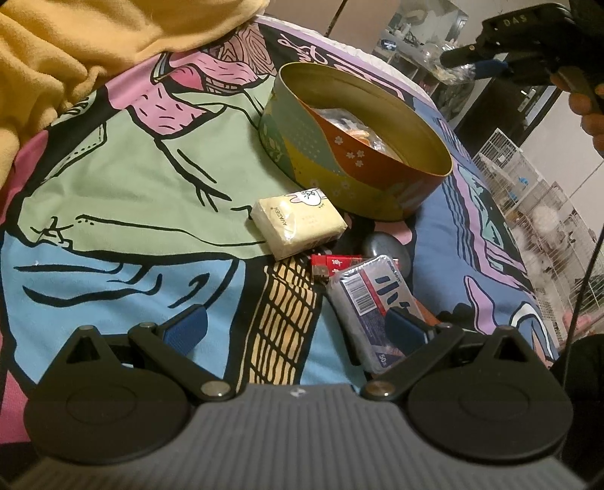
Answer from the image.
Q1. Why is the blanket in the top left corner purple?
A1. The blanket in the top left corner isn't purple; it's yellow.

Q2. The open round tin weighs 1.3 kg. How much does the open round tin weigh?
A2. The open round tin weighs 1.3 kg.

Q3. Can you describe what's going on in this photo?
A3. A black gripper points at an open round tin and some small wrapped packs lying on a colourful cartoon-print cover, with another gripper device held at the upper right.

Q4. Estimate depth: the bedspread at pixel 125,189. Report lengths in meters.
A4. Roughly 0.211 m

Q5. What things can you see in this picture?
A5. Open tin, small wrapped packs, printed bedding, yellow blanket, black gripper, white wire cage

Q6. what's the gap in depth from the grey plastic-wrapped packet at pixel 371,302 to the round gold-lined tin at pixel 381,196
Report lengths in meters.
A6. Roughly 0.093 m

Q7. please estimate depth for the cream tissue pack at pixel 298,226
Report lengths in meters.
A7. Roughly 0.237 m

